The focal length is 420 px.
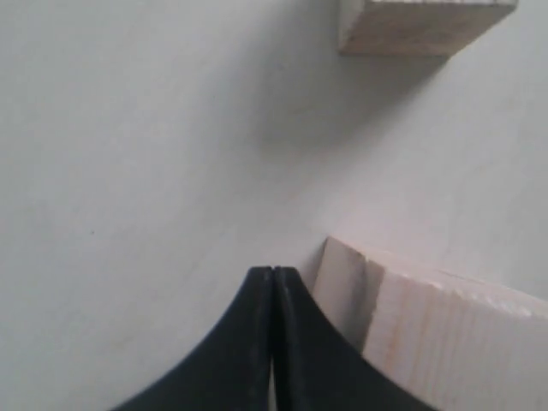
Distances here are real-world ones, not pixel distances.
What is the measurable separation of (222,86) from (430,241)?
0.109 meters

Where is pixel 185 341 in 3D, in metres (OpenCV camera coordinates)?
(-0.035, 0.063, 0.172)

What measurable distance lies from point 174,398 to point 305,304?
0.132ft

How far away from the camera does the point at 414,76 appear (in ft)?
0.591

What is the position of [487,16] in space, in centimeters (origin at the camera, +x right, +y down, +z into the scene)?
(7.0, -5.6, 13.9)

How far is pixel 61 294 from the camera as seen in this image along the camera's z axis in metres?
0.170

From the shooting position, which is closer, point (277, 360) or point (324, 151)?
point (277, 360)

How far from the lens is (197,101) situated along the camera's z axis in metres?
0.176

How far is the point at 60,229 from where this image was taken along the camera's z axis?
172mm

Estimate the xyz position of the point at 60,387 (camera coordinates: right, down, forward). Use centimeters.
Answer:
(-8.4, 8.0, 16.9)

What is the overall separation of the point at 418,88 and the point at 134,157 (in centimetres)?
12.3

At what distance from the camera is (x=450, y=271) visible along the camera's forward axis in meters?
0.177

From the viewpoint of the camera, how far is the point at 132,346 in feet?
0.560

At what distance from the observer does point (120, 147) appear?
0.174m

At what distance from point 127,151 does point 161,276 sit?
5.3 centimetres

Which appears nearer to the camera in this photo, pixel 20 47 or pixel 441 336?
pixel 441 336

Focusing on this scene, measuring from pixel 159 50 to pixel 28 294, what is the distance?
0.367 feet

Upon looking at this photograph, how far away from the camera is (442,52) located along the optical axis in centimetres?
17.4

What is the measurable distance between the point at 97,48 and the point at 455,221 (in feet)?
0.544

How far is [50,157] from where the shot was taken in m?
0.173
